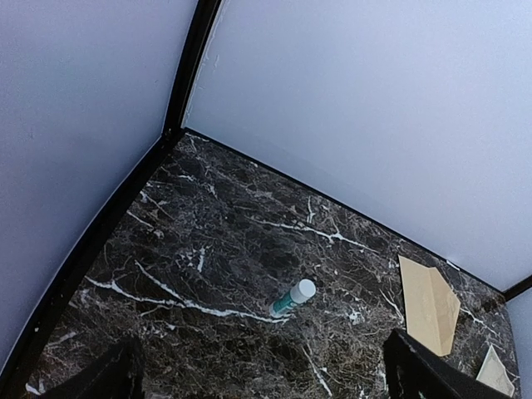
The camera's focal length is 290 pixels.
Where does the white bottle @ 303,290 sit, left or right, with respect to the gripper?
right
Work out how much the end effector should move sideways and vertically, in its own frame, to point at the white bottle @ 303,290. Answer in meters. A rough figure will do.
right 0.05; down 0.14
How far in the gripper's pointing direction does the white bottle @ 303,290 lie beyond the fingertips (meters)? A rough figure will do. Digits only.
0.19
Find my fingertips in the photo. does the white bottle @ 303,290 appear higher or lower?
higher
